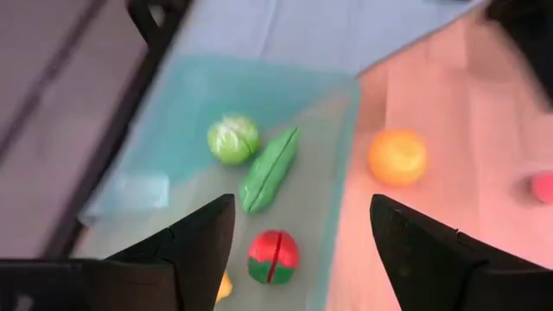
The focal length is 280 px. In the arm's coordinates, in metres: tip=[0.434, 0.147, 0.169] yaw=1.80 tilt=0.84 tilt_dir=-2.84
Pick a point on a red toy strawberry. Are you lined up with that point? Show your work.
Red toy strawberry: at (273, 253)
Going straight down, the gripper lands at: (307, 264)
Gap right in the picture ≈ -0.026 m
Gap up in the picture ≈ 0.003 m
Picture right, in the arm's axes = (cos(yaw), sin(yaw)) = (cos(1.80), sin(1.80)) = (-0.227, 0.974)
Picture up, in the arm's axes = (-sin(yaw), cos(yaw)) = (-0.974, -0.227)
Move = gap right * picture right + gap up * picture up = -0.026 * (-0.227, 0.974) + 0.003 * (-0.974, -0.227) = (0.003, -0.026) m
Target = tip + move = (0.434, 0.147) + (0.003, -0.026) = (0.437, 0.121) m
Distance to move = sqrt(0.003^2 + (-0.026)^2) = 0.026 m
Lined up (within 0.02 m)? 0.026 >= 0.02, so no
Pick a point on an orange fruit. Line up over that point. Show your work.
Orange fruit: at (398, 155)
Going straight down, the gripper lands at: (307, 264)
Gap right in the picture ≈ 0.087 m
Gap up in the picture ≈ 0.087 m
Picture right, in the arm's axes = (cos(yaw), sin(yaw)) = (cos(1.80), sin(1.80)) = (-0.227, 0.974)
Picture up, in the arm's axes = (-sin(yaw), cos(yaw)) = (-0.974, -0.227)
Move = gap right * picture right + gap up * picture up = 0.087 * (-0.227, 0.974) + 0.087 * (-0.974, -0.227) = (-0.104, 0.065) m
Target = tip + move = (0.434, 0.147) + (-0.104, 0.065) = (0.330, 0.212) m
Distance to move = sqrt((-0.104)^2 + 0.065^2) = 0.123 m
Lined up before the move (within 0.02 m)? 0.123 >= 0.02, so no
